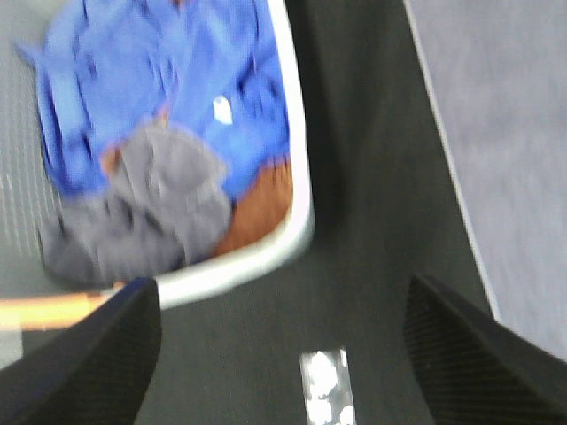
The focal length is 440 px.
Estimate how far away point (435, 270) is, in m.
0.42
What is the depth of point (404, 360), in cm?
41.0
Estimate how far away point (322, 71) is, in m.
0.48
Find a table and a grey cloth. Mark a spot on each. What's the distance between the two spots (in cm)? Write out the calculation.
Table: at (372, 177), depth ≈ 45.0 cm
Grey cloth: at (151, 199), depth ≈ 41.3 cm
Offset across the image ≈ 21.7 cm
Depth offset = 45.0 - 41.3 = 3.7 cm
Straight-line distance = sqrt(offset across the image^2 + depth offset^2) = sqrt(21.7^2 + 3.7^2) = 22.0 cm
